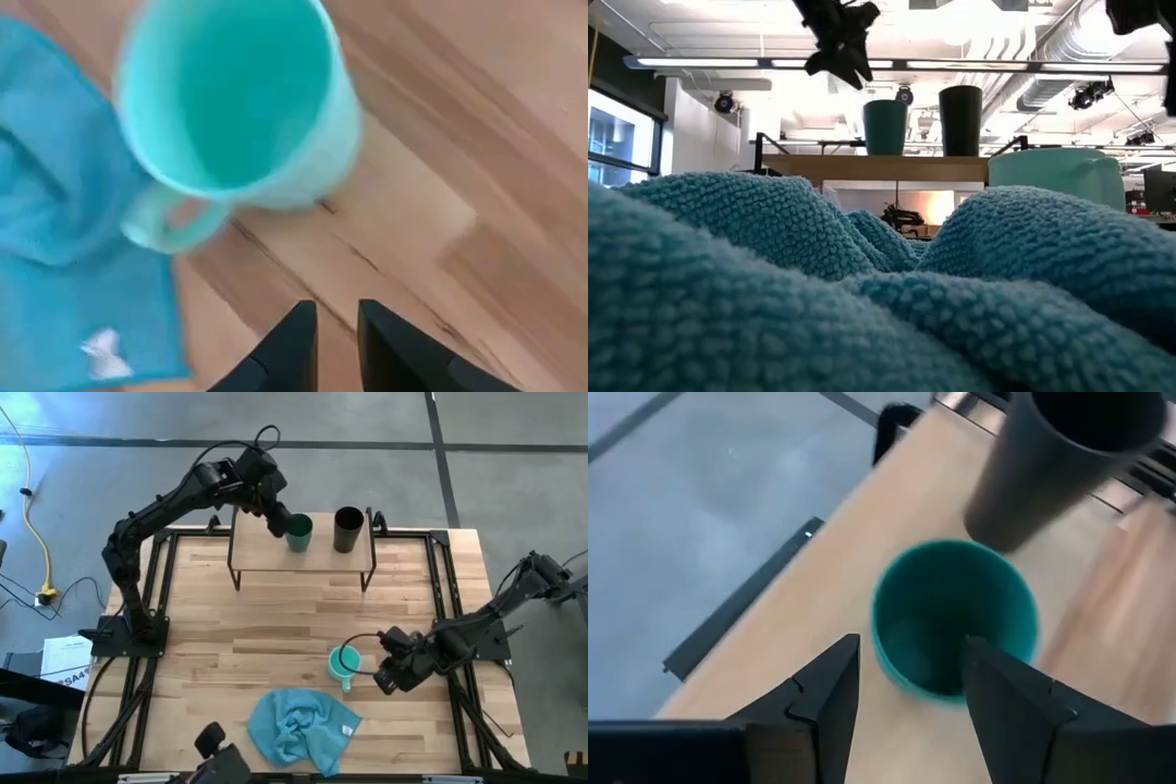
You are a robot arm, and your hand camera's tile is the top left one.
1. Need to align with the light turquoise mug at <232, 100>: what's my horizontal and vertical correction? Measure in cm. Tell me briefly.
Translate 5 centimetres left and 5 centimetres up.
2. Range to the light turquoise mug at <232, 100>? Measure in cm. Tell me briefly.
23 centimetres from the camera.
